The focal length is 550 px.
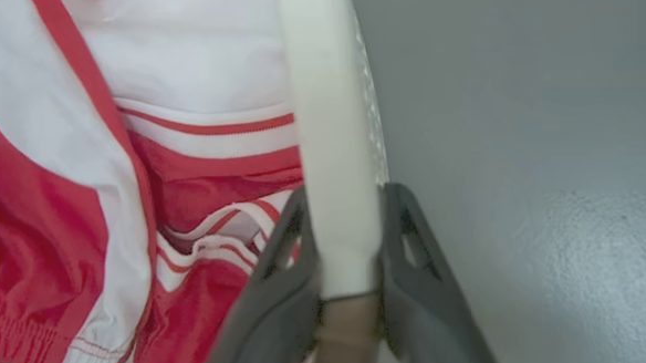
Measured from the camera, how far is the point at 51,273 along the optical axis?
20.3cm

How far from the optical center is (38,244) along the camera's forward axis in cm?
20.6

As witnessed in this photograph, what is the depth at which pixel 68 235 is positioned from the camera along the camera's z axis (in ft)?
0.67

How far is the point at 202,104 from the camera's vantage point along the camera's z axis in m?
0.19

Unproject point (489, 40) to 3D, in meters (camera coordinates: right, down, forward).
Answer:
(0.069, -0.058, 0.219)

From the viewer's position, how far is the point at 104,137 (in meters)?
0.19

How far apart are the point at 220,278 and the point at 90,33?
0.336 feet

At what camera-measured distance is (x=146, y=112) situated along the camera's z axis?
194 millimetres

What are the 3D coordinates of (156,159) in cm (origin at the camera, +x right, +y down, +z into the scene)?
(-6.2, -0.8, 20.3)

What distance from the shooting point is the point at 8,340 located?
0.637 feet

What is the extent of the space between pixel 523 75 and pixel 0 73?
199 mm

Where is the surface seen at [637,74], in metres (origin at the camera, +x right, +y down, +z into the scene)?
(0.126, -0.043, 0.210)

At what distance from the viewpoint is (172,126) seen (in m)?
0.19

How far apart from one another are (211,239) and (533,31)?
153 mm

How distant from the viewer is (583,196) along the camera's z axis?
8.42 inches

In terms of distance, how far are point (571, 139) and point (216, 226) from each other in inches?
5.71
